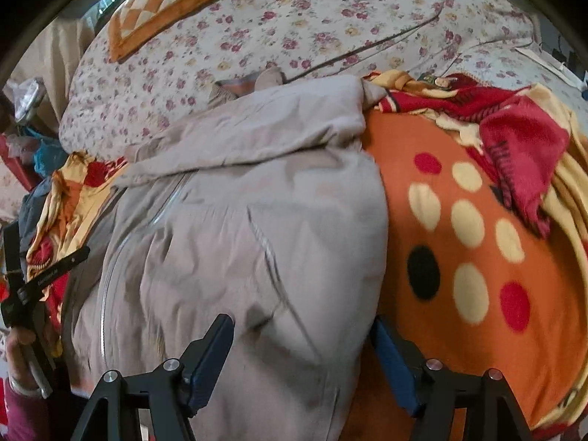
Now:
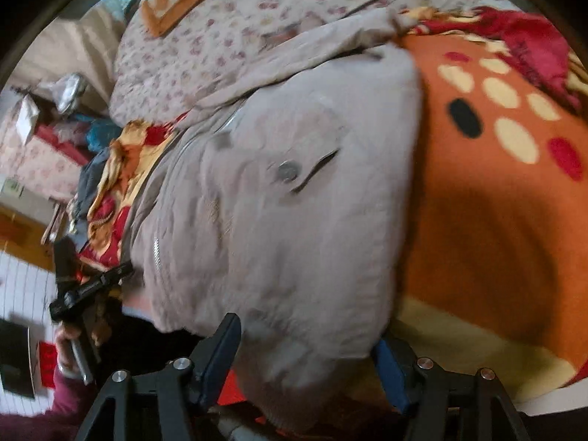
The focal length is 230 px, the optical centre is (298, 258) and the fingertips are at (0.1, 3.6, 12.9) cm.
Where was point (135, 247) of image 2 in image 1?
[76, 334]
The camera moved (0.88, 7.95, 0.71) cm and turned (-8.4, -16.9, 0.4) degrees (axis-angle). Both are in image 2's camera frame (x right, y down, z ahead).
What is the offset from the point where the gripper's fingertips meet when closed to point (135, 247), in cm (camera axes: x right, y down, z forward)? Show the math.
Match in image 1: (76, 334)
Lens distortion: too large to triangulate
Estimated depth ≈ 25.5 cm
Right of the camera ≈ -22.2 cm
Down from the camera ≈ -1.5 cm
From the fingertips = (right, down, depth) - fingertips = (-22.2, -1.5, 25.5) - (0.1, 3.6, 12.9) = (-22.3, -5.1, 12.6) cm
Would the fingertips close on that exact spot? no
